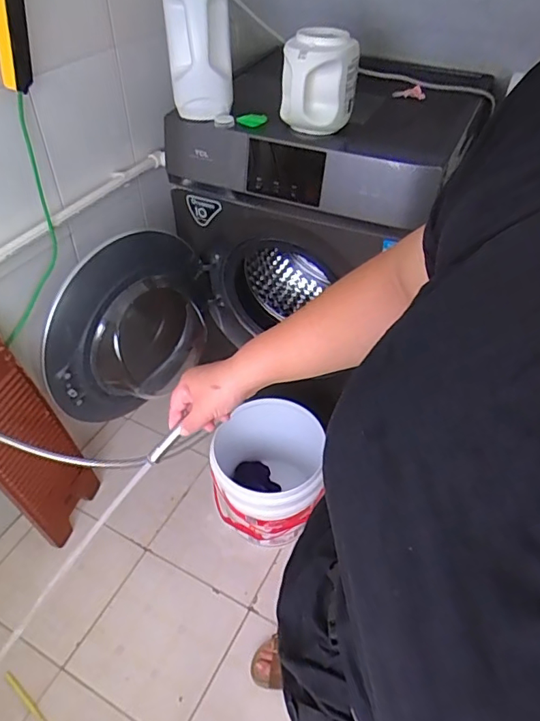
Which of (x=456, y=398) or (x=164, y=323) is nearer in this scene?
(x=456, y=398)

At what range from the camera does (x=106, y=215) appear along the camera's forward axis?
126.8 centimetres

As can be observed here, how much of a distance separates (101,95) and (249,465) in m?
0.954

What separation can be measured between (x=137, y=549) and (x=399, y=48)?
4.575 feet

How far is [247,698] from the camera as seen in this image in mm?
1110

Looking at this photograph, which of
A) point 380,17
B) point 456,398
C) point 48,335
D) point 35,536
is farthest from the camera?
point 35,536

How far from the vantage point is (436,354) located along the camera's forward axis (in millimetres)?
243

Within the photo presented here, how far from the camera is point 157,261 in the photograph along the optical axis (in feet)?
3.684

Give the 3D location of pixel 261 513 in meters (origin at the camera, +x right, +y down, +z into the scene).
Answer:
(-0.019, 0.332, 1.128)

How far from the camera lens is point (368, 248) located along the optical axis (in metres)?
1.068

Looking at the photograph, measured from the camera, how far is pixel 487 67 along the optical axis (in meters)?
1.246

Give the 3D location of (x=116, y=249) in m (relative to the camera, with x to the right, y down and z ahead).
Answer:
(-0.308, -0.222, 1.039)

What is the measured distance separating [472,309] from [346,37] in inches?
34.45

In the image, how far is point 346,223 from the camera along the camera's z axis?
3.399 ft

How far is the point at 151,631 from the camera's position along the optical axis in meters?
1.198

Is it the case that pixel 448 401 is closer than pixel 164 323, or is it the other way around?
pixel 448 401

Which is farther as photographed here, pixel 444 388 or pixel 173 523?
pixel 173 523

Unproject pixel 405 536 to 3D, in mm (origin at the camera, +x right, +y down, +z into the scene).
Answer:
(58, 76, 223)

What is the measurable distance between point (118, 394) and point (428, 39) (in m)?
1.085

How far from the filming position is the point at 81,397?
1106 millimetres

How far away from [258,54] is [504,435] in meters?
1.533

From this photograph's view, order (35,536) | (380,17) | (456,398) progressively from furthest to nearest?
(35,536)
(380,17)
(456,398)

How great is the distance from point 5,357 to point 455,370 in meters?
1.079
